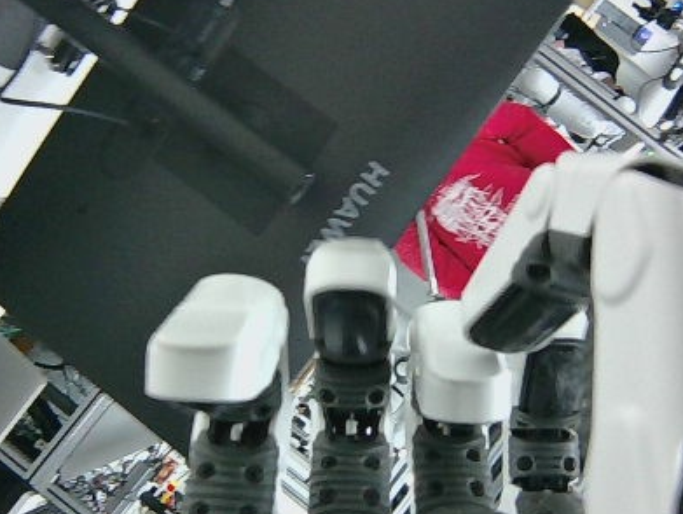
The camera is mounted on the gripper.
In camera coordinates, the surface at column 348, row 83 has a depth of 70.1 cm.
The surface at column 95, row 65 sits 74.1 cm from the camera.
In camera coordinates, the surface at column 186, row 142 has a depth of 72.1 cm.
In camera coordinates, the surface at column 676, row 430 has a depth of 9.0 cm.
